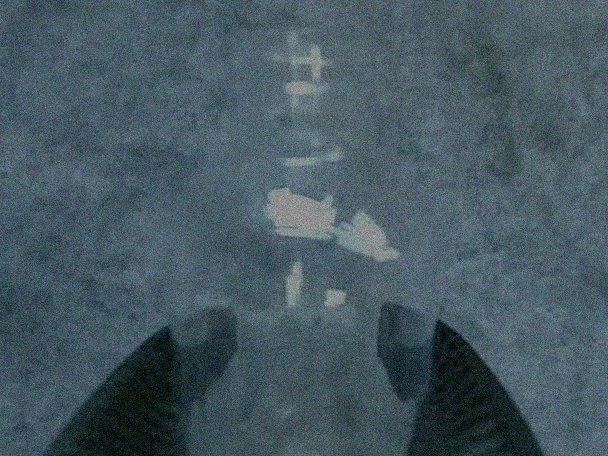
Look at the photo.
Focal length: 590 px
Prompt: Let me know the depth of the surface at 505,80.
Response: 140 millimetres.

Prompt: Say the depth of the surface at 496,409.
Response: 92 millimetres.

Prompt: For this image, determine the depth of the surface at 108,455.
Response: 86 millimetres.

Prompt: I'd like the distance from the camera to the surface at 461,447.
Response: 89 millimetres.

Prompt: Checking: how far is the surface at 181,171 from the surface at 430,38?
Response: 68 millimetres.

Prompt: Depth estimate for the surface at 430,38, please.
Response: 140 millimetres.

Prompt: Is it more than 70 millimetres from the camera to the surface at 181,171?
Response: Yes.

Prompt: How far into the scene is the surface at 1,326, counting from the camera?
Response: 141 millimetres.

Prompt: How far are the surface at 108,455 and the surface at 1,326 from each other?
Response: 70 millimetres.

